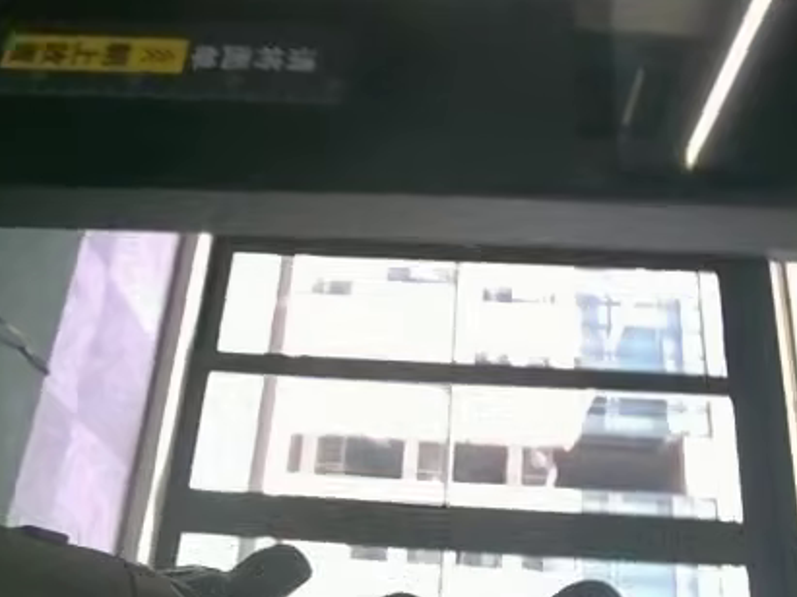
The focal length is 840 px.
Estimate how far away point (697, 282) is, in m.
2.762
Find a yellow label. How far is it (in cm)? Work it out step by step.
Position in the image: (35, 51)
Opposite edges: (3, 51), (187, 56)
Span in the image = √((187 − 3)² + (56 − 51)²) = 184 px
Actual span ≈ 8.7 cm
Distance = focal length × actual span / span in the image = 840 × 8.7 / 184 = 39.7 cm
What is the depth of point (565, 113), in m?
0.354
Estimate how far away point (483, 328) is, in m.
2.727
